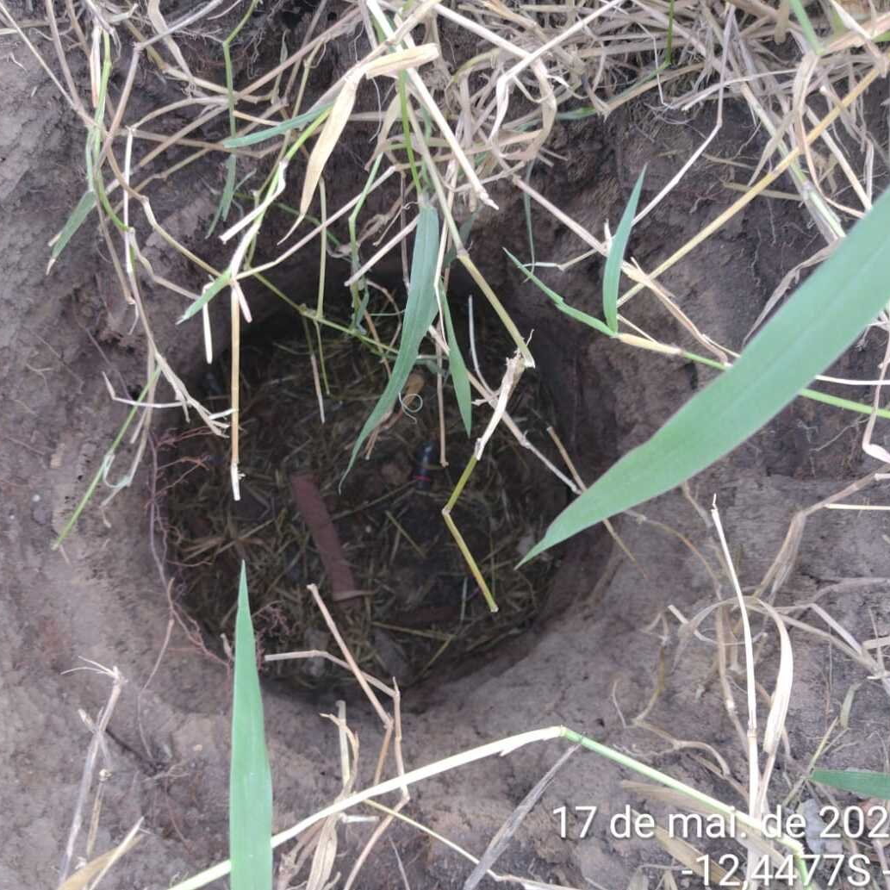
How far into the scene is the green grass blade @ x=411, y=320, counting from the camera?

Roughly 0.466 meters.

